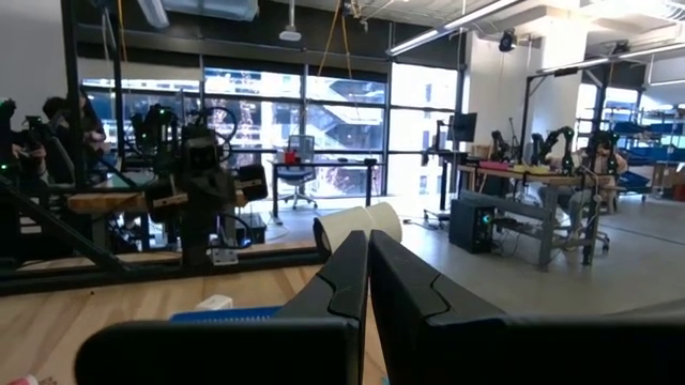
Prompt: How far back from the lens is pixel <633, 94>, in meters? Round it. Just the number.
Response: 4.5

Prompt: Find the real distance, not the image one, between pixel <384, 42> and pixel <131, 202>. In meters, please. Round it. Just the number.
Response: 4.1

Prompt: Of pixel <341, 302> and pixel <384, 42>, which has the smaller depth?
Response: pixel <341, 302>

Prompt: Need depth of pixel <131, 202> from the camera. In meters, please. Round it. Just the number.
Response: 1.6

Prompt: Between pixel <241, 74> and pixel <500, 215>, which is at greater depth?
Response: pixel <241, 74>

